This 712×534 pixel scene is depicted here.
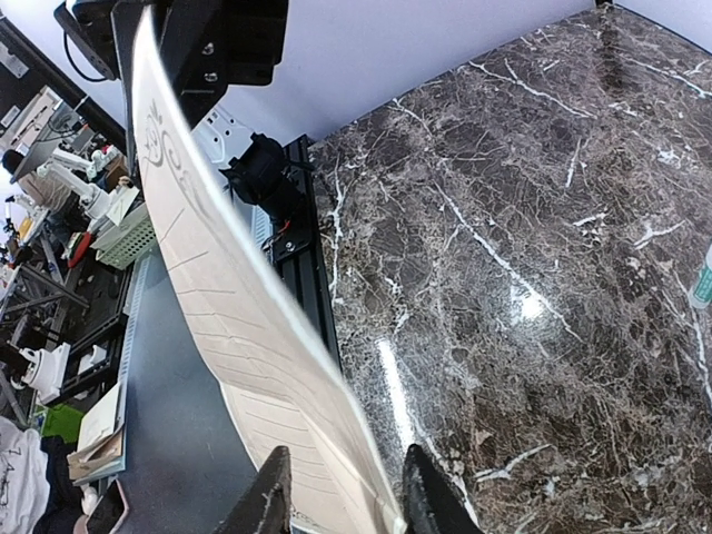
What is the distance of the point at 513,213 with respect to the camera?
40.5cm

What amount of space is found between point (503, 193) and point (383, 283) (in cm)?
18.2

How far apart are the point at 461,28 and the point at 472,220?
1.433 ft

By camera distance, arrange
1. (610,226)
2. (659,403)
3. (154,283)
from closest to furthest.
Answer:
1. (659,403)
2. (610,226)
3. (154,283)

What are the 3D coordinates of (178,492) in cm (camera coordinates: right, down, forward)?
(-23.0, 30.9, 42.9)

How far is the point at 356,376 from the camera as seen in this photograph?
40.2cm

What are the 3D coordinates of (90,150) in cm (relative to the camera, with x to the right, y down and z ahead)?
(-84.4, -38.8, 103.0)

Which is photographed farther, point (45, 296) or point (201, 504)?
point (45, 296)

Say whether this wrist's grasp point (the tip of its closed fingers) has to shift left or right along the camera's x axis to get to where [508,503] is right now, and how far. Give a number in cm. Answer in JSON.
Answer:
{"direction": "right", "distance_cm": 13.7}

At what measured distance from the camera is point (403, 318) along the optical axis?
41.0 cm

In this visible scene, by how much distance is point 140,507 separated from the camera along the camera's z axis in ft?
1.46

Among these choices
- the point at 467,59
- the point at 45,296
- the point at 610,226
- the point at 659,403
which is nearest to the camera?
the point at 659,403

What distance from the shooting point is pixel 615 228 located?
32.8 cm

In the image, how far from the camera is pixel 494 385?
32.1cm

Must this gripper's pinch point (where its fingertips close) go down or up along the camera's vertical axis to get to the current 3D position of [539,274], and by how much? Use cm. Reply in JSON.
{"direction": "up", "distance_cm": 4.6}

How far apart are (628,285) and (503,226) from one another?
15.6 centimetres

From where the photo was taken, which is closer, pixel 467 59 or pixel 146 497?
pixel 146 497

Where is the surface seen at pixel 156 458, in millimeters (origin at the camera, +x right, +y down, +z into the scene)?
(-289, 291, 483)

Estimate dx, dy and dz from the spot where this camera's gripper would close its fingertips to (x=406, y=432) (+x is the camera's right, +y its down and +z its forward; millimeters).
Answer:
(58, 106, 247)

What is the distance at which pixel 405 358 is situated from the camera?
38.3cm

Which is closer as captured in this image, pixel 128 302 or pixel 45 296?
pixel 128 302

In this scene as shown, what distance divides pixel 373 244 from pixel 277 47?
33.9cm

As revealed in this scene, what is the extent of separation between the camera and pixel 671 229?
0.949 feet

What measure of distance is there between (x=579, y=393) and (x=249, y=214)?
583 millimetres

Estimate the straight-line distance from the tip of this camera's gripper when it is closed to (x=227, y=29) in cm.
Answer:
18.3

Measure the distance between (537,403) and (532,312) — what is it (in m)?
0.09

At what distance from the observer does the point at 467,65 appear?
60.3 centimetres
